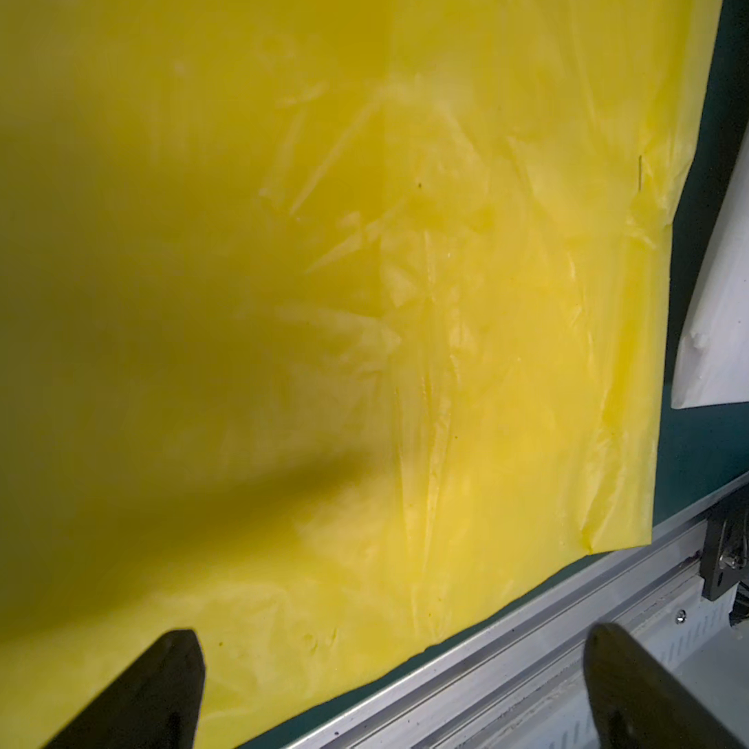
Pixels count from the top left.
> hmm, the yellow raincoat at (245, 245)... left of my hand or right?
left
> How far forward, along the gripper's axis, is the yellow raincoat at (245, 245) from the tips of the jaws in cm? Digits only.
4.6
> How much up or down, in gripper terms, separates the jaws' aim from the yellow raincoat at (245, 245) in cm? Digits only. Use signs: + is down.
-5.8
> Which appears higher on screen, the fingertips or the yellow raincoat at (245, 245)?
the yellow raincoat at (245, 245)
